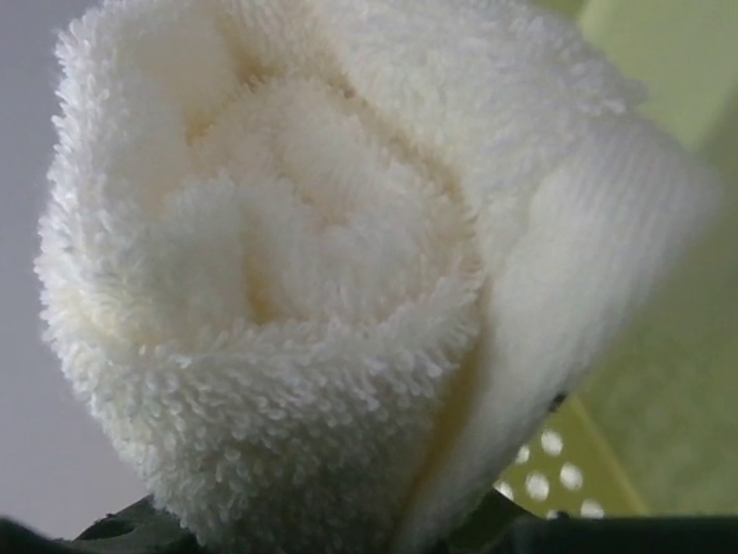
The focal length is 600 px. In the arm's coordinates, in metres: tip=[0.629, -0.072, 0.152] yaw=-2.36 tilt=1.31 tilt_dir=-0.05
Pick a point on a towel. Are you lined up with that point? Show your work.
Towel: at (377, 211)
Going straight down, the gripper lands at: (676, 379)
Offset right in the image ≈ 0.071 m (as if seen from straight overhead; perspective puts the point's pixel left of the landing spot)
Offset up in the image ≈ 0.040 m
Image right, in the arm's axes = (cos(yaw), sin(yaw)) = (cos(-2.36), sin(-2.36)) = (-0.710, -0.704)
Image up, in the arm's axes = (-sin(yaw), cos(yaw)) = (0.704, -0.710)
Move = offset right × image right + offset up × image up = 0.071 × (-0.710, -0.704) + 0.040 × (0.704, -0.710) = (-0.022, -0.078) m
Target = tip + move = (0.629, -0.072) + (-0.022, -0.078) = (0.607, -0.150) m
Distance to move = √((-0.022)² + (-0.078)²) = 0.081 m
Lined up (within 0.02 m)? 0.081 ≥ 0.02, so no
